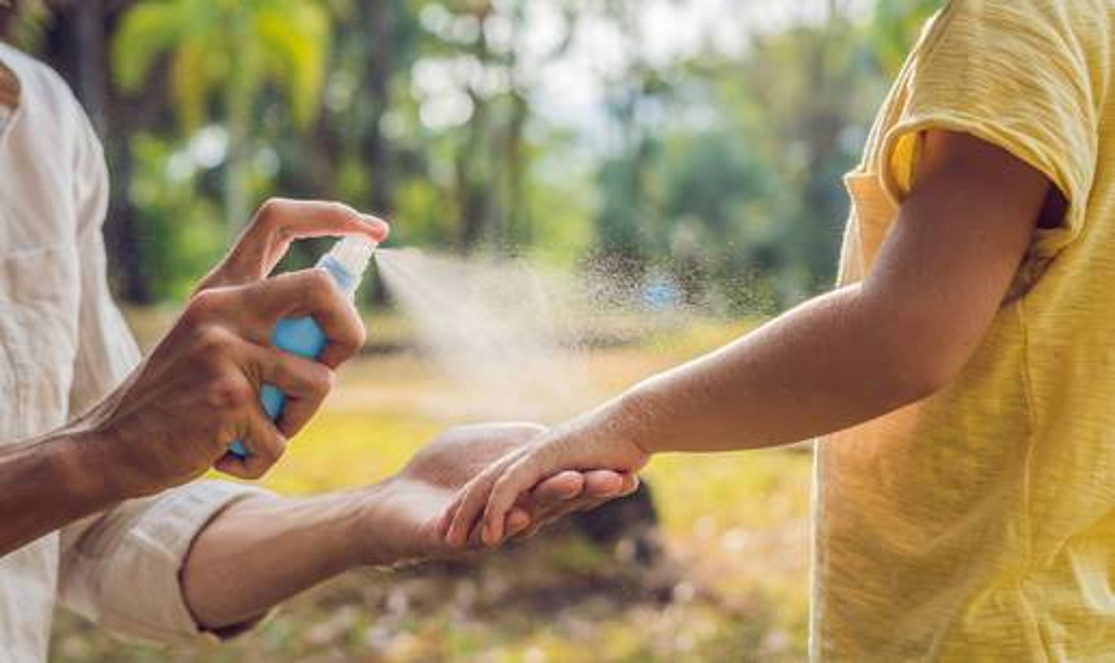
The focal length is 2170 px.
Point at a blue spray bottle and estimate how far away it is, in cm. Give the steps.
Pixel: (310, 329)
Opposite edges: (234, 454), (361, 236)
Size in the image = √((361 − 234)² + (454 − 236)²) = 252 px
Actual size ≈ 12.0 cm
Depth = focal length × actual size / size in the image = 2170 × 12.0 / 252 = 103.3 cm
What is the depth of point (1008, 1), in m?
0.977
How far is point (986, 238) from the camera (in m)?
0.957
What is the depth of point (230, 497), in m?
1.274
